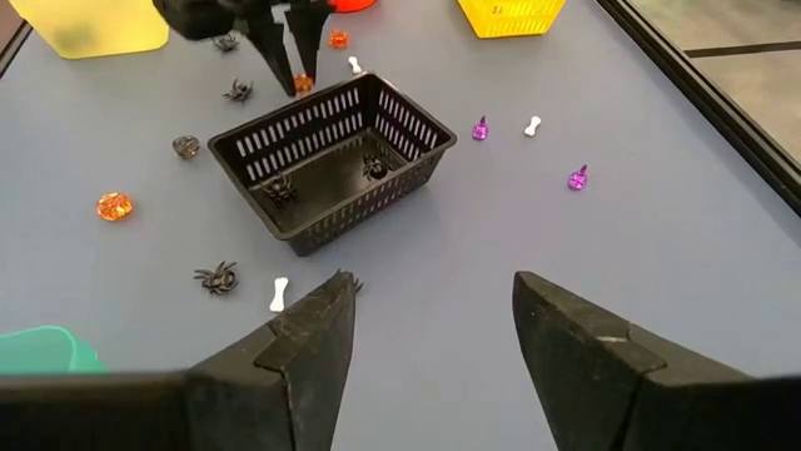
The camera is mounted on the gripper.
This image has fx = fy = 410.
Looking at this wrist-camera photo, should the end effector go up or down to be pointed right at the black basket at <357, 123>?
up
How far forward along the tool axis does the black spider at <282, 193> sit relative to the gripper's fingertips? Round it.
23 cm
quick one: wrist camera frame, up or down for the fingers to point at the white bone at <279, 296>
down
left or right of the gripper, the white bone at <279, 296>?
left
what's the forward distance to the white bone at <279, 296> from the fingertips along the gripper's axis
Round it.
15 cm
Could you tell me how far to the left or right the black basket at <357, 123> is from the fingers? Round it.
left 5 cm
